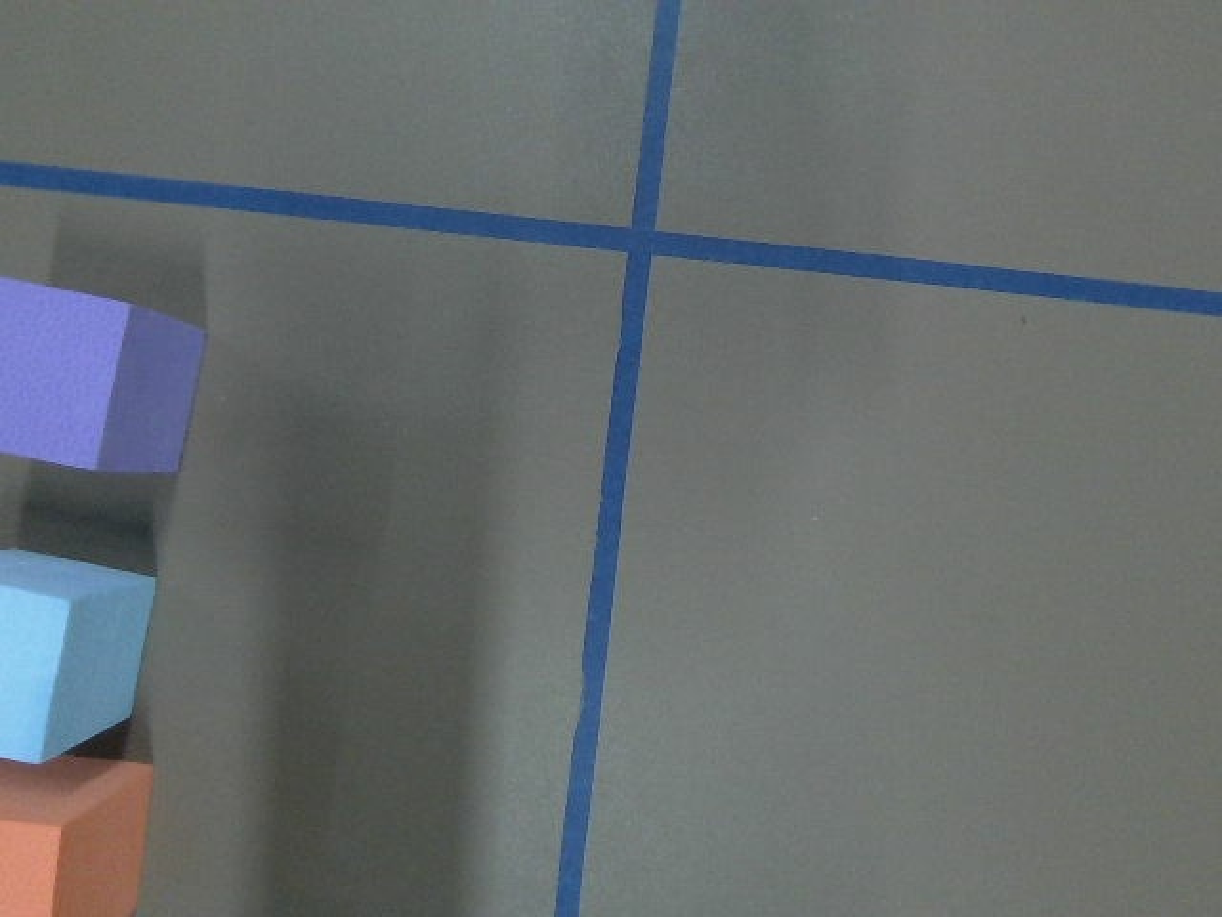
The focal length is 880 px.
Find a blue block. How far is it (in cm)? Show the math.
Pixel: (73, 616)
Edges: (77, 562), (77, 744)
Span in pixels = 744 - 562 = 182 px
Actual span ≈ 7.0 cm
Depth = focal length · actual span / span in pixels = 880 · 7.0 / 182 = 33.8 cm
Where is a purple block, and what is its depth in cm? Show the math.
Pixel: (100, 373)
Edges: (72, 464), (104, 301)
Span in pixels = √((104 - 72)² + (464 - 301)²) = 166 px
Actual span ≈ 5.8 cm
Depth = focal length · actual span / span in pixels = 880 · 5.8 / 166 = 30.7 cm
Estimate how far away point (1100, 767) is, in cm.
36.7
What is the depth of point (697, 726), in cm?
36.6
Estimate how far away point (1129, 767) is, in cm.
36.7
